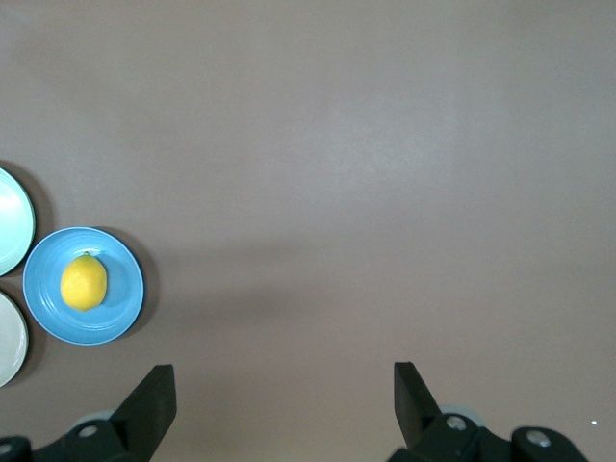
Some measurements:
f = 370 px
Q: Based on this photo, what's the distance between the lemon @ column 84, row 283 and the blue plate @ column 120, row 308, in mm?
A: 77
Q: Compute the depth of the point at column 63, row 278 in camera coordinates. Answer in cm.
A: 58.3
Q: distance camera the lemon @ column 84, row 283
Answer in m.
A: 0.579
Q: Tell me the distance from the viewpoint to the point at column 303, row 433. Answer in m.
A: 0.654
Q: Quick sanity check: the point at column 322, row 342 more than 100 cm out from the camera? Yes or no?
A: no
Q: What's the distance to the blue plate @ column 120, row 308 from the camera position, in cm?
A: 62.9
